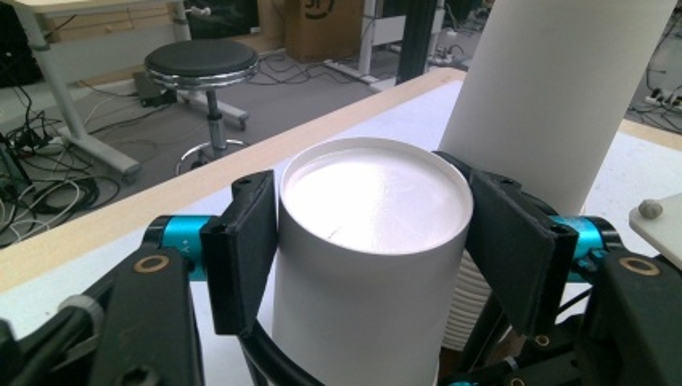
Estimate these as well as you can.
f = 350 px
Say the depth of the spot at (243, 250). Roughly is fine.
=> 7 cm
Depth to the spot at (277, 95), please. Roughly is fine.
=> 204 cm
Is the spot at (575, 139) further away from the camera than the spot at (320, 314)? (yes/no)
=> yes
Please tell me the depth of the spot at (291, 176) as seen from the camera. Roughly is fine.
=> 9 cm
Can you estimate how far the spot at (291, 176) is from the spot at (575, 139)? Roughly is fine.
=> 11 cm
The spot at (335, 333) is how far from the camera? Roughly is fine.
=> 8 cm
Camera-to-spot at (505, 123) range? Roughly is fine.
=> 13 cm
